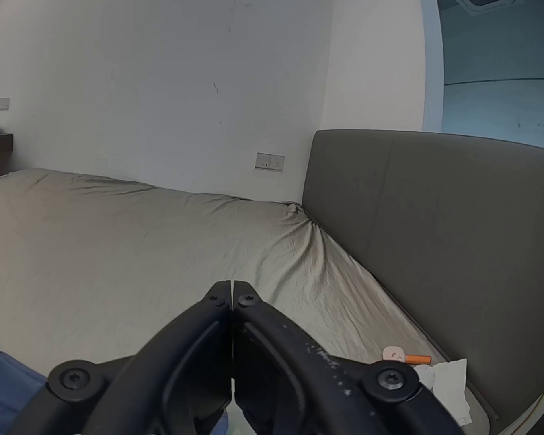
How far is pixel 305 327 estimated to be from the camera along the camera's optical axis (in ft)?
1.646

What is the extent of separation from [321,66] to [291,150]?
1.961ft

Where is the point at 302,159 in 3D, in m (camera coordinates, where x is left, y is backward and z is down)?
(-0.201, -1.424, -0.366)

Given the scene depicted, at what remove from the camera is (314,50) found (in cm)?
119.0

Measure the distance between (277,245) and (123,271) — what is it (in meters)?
0.557

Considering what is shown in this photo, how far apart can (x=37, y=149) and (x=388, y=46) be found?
86.98 inches

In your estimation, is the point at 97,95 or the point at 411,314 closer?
the point at 411,314

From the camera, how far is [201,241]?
2.591ft

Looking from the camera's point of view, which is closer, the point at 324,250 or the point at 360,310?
the point at 360,310

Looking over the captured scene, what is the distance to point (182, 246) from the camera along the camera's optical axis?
0.719 m

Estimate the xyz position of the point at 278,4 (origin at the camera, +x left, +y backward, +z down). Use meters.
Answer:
(-0.106, -1.029, -1.348)

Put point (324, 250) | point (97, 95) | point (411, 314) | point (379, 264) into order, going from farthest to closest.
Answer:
point (97, 95)
point (324, 250)
point (379, 264)
point (411, 314)

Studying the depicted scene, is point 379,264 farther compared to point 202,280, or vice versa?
point 379,264

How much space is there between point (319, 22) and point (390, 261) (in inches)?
58.39

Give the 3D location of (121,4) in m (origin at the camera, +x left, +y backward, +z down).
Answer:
(0.931, -0.779, -1.361)

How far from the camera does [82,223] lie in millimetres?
645

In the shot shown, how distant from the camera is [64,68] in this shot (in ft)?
2.736

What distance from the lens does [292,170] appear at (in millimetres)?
1435

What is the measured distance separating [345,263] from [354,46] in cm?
107.8

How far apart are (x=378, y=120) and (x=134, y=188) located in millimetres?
1304

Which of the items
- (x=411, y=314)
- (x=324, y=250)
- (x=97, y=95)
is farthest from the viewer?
(x=97, y=95)

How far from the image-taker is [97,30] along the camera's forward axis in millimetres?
808

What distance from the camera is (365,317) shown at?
0.559 metres
